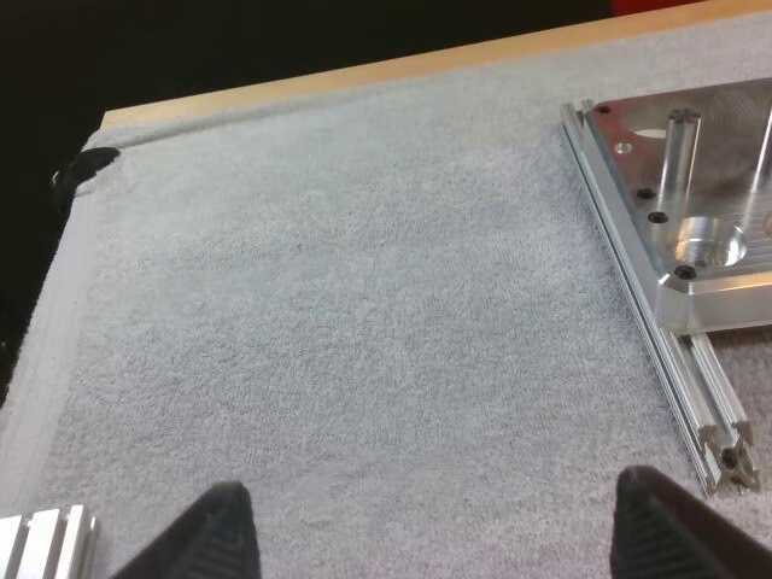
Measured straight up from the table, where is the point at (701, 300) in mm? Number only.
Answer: 46
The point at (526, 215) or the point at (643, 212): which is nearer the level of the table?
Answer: point at (526, 215)
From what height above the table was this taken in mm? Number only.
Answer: 326
